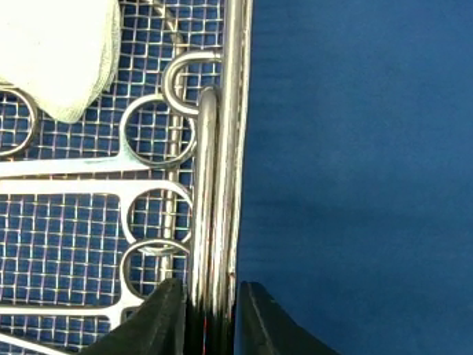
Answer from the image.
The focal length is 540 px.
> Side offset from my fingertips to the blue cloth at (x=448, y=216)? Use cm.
right by 8.8 cm
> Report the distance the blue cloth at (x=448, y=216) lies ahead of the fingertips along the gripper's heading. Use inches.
1.7 in
